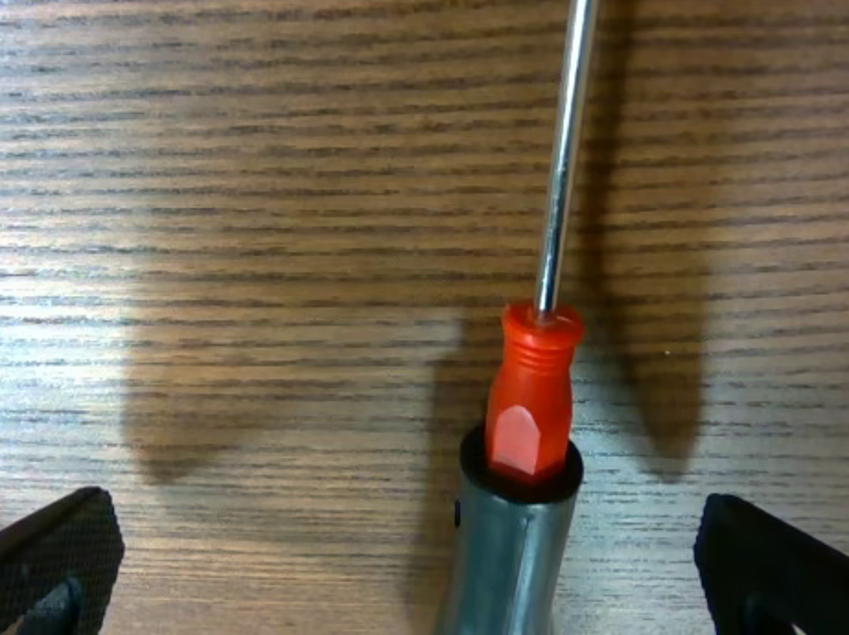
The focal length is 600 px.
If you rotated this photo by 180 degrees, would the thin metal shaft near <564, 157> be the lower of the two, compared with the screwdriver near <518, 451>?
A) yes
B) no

A

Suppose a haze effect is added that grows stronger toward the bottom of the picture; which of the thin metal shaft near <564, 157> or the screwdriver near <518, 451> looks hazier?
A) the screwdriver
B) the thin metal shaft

A

